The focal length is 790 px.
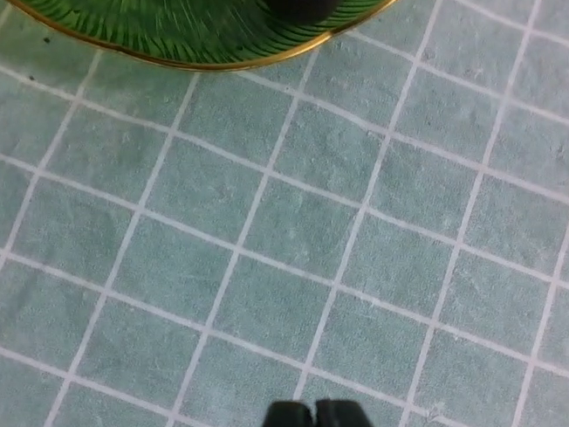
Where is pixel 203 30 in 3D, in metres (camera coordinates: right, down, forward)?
(-0.039, -0.088, 0.388)

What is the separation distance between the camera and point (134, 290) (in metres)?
0.353

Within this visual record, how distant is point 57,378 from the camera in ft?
1.118

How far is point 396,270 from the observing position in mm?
367

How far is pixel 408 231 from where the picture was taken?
1.221 feet

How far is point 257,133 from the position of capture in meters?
0.377

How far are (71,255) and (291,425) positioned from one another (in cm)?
26.9

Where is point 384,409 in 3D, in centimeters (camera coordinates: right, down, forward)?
(4.5, 8.8, 34.9)

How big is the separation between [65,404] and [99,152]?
4.51 inches

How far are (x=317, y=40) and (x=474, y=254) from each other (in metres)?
0.123

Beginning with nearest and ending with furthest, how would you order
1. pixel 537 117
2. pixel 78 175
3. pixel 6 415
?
1. pixel 6 415
2. pixel 78 175
3. pixel 537 117

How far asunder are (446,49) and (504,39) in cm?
3.1

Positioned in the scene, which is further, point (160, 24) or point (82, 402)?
point (160, 24)

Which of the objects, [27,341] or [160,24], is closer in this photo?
[27,341]

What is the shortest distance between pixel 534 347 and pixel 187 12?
0.752 feet

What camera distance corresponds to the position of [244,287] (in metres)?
0.358

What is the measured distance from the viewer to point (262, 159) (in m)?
0.374

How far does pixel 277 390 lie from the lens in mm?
347

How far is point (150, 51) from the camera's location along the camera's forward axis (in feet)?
1.186

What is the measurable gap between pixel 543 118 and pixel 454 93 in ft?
0.150

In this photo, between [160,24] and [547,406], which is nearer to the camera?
[547,406]

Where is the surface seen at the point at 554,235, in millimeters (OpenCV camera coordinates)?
(129, 11, 378)

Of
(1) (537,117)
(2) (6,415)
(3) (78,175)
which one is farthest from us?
(1) (537,117)
